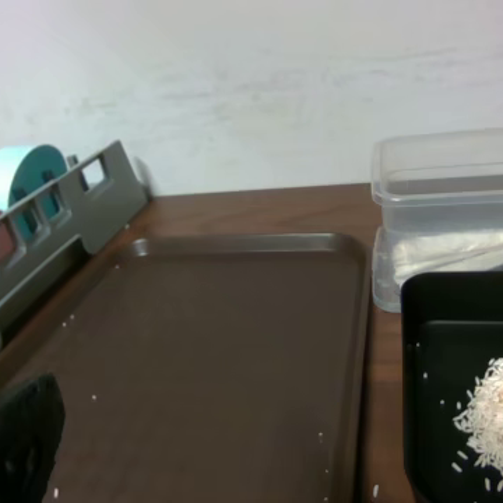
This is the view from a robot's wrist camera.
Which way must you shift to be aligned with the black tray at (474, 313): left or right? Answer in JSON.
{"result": "right"}

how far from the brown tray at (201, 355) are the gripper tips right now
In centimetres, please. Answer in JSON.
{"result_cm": 28.1}

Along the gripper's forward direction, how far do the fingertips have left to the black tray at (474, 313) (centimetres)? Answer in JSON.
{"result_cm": 22.4}

